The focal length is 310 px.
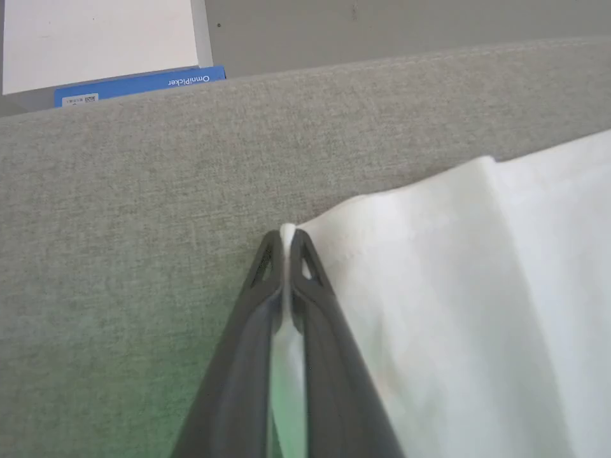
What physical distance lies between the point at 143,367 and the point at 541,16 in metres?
0.77

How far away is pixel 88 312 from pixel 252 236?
6.0 centimetres

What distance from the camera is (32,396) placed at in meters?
0.09

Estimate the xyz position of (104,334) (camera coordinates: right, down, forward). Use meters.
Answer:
(-0.065, 0.035, 0.095)

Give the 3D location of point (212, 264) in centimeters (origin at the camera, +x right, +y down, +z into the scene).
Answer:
(-3.1, 1.2, 10.3)

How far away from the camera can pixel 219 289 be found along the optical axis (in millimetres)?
102

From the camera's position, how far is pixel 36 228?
99 mm

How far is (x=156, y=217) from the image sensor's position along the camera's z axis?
10.2cm

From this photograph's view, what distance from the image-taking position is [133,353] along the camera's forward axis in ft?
0.31

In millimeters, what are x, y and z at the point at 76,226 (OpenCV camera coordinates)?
(-80, -1, 101)

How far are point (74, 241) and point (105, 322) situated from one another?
0.03 metres

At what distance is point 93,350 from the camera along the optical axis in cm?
9.4

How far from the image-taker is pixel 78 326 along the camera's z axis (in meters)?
0.10

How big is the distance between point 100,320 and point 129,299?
1.1 cm

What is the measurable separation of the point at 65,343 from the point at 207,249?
0.181 ft

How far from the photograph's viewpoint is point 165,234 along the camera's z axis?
0.10 meters

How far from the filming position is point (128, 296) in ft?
0.32

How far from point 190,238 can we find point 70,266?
43 millimetres
